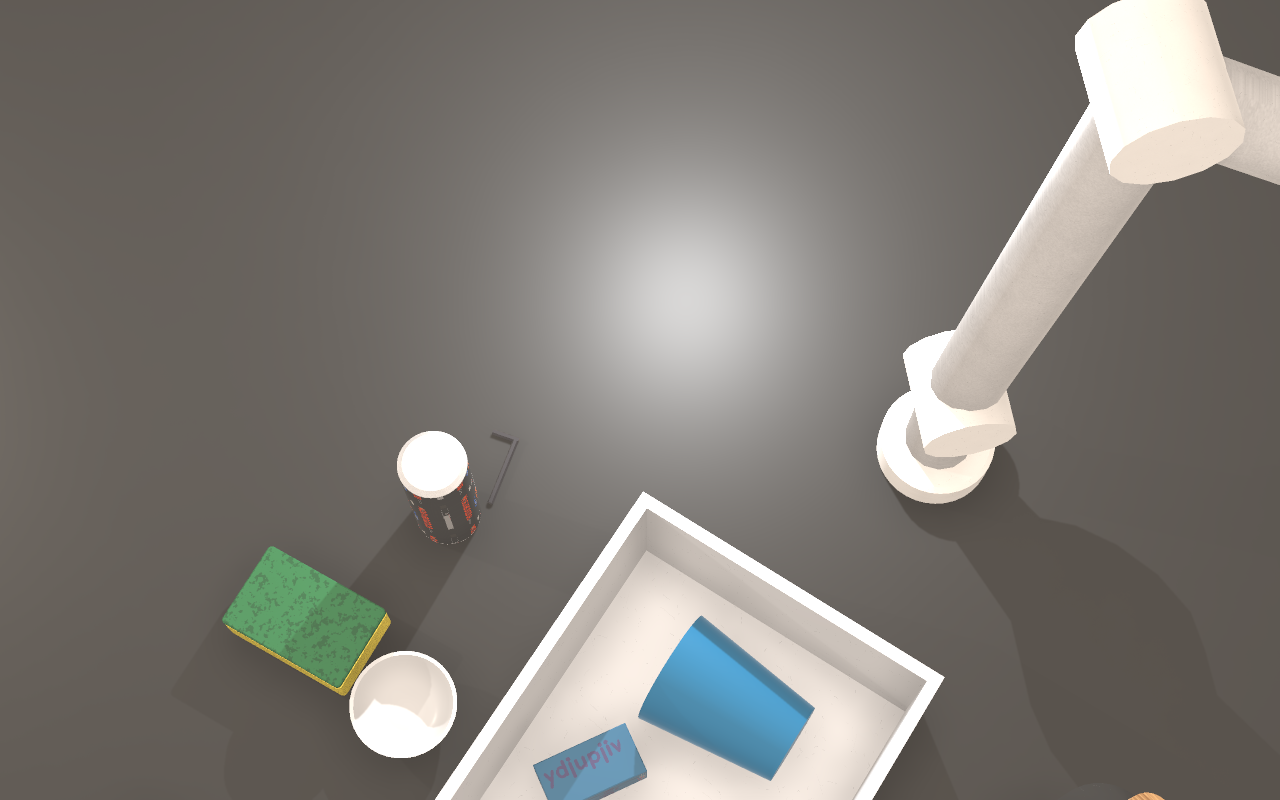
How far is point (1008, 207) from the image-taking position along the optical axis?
5.174ft

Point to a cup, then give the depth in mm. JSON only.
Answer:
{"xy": [726, 702], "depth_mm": 1338}

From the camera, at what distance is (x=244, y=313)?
1.54m

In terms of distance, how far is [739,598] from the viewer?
142.3 centimetres

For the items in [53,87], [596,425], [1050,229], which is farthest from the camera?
[53,87]

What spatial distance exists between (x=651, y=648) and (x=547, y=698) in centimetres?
9.1

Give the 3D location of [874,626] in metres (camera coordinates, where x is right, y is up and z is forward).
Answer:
(0.187, -0.181, 1.447)

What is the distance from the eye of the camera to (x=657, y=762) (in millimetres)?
1407

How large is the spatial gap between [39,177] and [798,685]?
792mm

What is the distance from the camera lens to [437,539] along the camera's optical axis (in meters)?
1.46

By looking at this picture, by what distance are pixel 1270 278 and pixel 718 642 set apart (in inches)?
23.33

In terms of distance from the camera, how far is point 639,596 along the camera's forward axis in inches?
57.20

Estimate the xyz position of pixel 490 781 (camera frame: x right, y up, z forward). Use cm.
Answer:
(-11.5, -29.4, 139.4)

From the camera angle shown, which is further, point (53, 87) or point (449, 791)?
point (53, 87)

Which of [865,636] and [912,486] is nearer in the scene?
[865,636]

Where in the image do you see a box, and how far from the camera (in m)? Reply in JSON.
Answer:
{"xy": [592, 767], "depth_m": 1.372}

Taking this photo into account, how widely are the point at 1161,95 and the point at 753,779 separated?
68.3cm

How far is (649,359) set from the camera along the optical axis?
5.012 ft

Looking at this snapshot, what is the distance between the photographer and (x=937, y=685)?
51.57 inches
